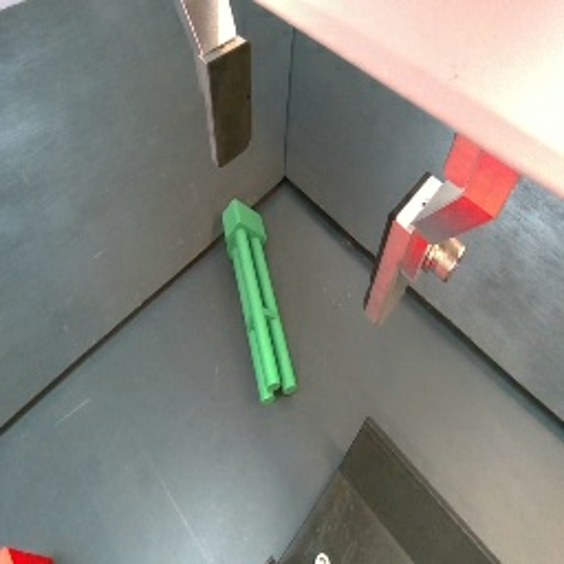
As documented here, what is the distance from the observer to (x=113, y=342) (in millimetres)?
321

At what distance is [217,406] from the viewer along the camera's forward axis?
29.3 centimetres

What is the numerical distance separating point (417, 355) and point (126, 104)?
317mm

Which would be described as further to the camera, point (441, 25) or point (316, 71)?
point (316, 71)

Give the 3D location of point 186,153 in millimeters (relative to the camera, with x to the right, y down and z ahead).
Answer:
(-89, -99, 345)

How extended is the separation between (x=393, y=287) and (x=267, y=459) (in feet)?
0.620

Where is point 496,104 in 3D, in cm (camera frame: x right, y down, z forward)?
(4.0, -2.4, 6.1)

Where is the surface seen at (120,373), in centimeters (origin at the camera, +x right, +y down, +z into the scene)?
(-13.9, 6.0, 30.8)

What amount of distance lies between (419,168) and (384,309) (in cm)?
24.2

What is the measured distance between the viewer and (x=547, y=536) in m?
0.248

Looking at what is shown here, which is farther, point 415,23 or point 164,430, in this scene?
point 164,430

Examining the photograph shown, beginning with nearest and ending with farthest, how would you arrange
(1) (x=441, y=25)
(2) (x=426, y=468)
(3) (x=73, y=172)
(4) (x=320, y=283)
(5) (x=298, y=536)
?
(1) (x=441, y=25)
(5) (x=298, y=536)
(2) (x=426, y=468)
(3) (x=73, y=172)
(4) (x=320, y=283)

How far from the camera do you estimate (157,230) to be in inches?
13.19

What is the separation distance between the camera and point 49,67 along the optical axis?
11.17 inches

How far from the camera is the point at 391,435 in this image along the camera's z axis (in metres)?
0.281

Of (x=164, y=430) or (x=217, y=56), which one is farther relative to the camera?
(x=164, y=430)

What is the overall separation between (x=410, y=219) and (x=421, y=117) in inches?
10.47

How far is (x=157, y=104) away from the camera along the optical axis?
32.9 centimetres

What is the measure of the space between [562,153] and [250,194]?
0.343m

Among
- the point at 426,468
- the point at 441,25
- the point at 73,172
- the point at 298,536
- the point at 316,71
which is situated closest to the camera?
the point at 441,25

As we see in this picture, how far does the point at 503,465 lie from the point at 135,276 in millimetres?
338

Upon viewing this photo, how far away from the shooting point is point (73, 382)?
0.304 m

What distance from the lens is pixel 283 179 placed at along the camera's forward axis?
41.6 centimetres
